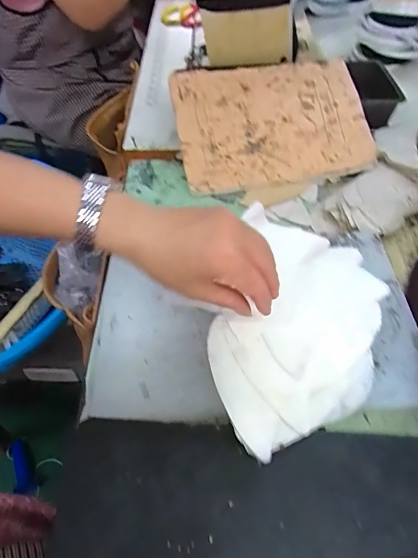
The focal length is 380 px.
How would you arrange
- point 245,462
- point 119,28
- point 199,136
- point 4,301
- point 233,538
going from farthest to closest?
1. point 119,28
2. point 4,301
3. point 199,136
4. point 245,462
5. point 233,538

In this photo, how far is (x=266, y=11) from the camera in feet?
1.737

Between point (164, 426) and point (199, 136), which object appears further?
point (199, 136)

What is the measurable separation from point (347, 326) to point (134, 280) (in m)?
0.204

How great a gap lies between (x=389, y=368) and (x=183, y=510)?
20.4cm

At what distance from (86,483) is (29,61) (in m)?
0.849

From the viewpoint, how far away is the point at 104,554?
24.7 centimetres

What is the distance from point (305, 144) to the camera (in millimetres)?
503

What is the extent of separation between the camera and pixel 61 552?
24.3 centimetres

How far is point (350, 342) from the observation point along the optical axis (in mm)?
330

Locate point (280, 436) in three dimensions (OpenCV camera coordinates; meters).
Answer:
(0.053, 0.117, 0.285)

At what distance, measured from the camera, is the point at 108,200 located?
10.33 inches

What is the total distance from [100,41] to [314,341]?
0.814 m

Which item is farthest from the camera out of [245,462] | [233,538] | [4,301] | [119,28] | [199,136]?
[119,28]

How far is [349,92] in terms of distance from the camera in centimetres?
51.2

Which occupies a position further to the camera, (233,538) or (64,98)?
(64,98)

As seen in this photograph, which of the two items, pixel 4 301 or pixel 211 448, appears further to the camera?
pixel 4 301

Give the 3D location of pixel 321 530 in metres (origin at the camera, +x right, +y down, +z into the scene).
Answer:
(0.077, 0.172, 0.262)

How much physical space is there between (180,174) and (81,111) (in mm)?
501

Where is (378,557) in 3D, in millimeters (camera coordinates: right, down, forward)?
(113, 185, 255)

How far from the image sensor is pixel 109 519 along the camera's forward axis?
10.13 inches

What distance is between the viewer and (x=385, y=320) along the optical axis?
1.183 ft

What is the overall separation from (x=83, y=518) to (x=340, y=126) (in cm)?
51.0
